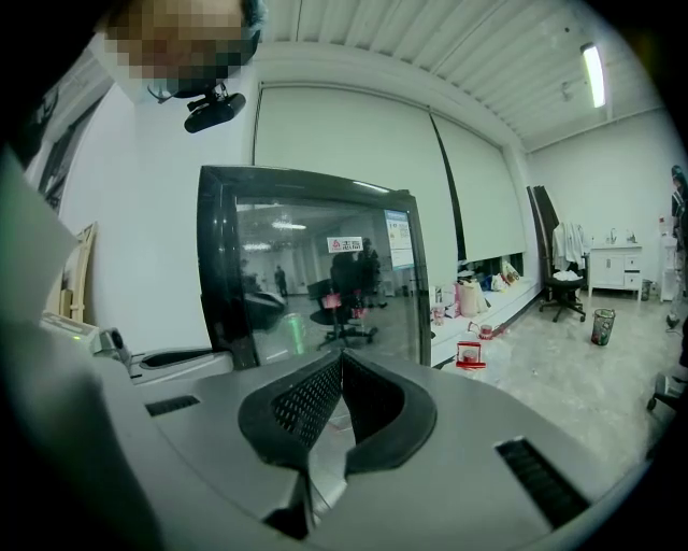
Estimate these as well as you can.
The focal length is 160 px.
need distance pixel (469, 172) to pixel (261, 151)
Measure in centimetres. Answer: about 217.8cm
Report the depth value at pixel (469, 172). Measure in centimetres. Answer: about 148.1cm
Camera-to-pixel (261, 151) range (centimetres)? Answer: about 90.6cm
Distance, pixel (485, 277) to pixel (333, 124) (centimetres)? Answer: about 231.6cm
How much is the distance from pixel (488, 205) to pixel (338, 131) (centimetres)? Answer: about 195.6cm
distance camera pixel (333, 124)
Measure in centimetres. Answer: about 104.7cm
